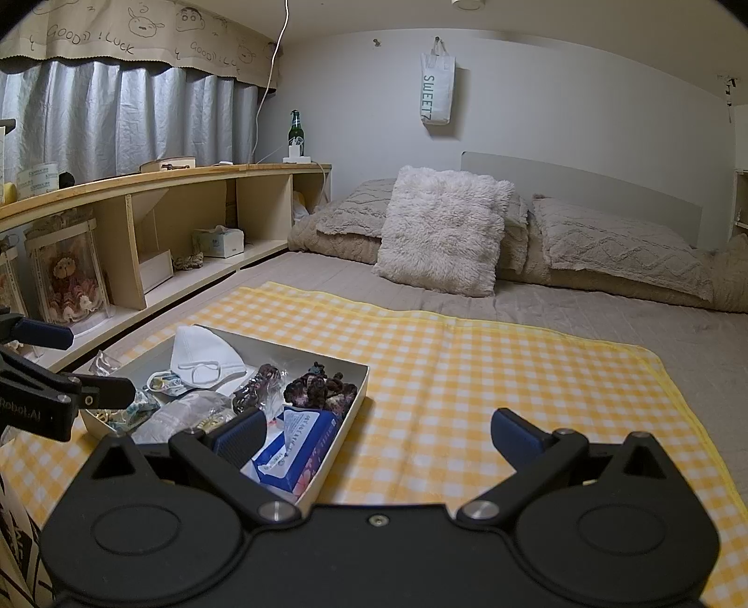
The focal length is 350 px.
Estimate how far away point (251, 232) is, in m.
1.241
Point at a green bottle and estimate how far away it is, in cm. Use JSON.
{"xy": [296, 133], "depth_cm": 132.2}
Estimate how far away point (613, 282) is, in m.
0.940
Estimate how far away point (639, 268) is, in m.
0.901
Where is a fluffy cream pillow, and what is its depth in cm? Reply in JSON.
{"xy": [444, 229], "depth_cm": 91.6}
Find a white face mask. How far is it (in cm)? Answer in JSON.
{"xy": [201, 358], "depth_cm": 48.1}
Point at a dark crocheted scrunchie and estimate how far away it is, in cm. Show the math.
Location: (320, 388)
Edge pixels: (294, 379), (350, 404)
Apparent span = √((350 − 294)² + (404 − 379)²) = 61 px
Physical span ≈ 7.7 cm
Depth = focal length × physical span ÷ apparent span = 350 × 7.7 ÷ 61 = 44.2 cm
